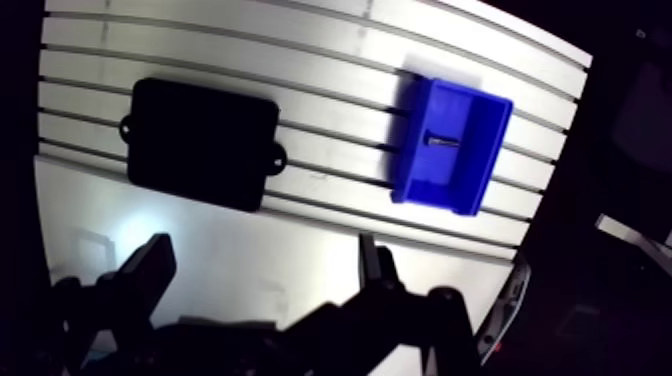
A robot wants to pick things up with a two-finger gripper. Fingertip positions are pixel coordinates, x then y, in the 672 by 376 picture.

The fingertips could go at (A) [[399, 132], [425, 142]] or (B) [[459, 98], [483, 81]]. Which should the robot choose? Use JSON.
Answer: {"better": "A", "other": "off_balance"}

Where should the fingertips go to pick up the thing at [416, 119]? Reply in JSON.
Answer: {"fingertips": [[392, 126], [432, 146]]}

